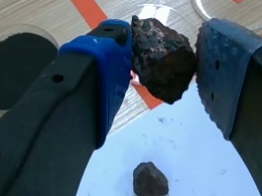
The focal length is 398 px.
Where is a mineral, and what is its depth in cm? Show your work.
Pixel: (161, 53)
Edge pixels: (133, 45), (191, 78)
Apparent span = sqrt((191 - 133)^2 + (78 - 45)^2) = 67 px
Actual span: about 2.4 cm
Depth = focal length * actual span / apparent span = 398 * 2.4 / 67 = 14.3 cm
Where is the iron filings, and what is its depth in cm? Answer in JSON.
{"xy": [10, 71], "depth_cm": 35.9}
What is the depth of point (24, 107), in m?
0.089
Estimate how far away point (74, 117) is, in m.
0.101
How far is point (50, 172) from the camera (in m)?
0.089
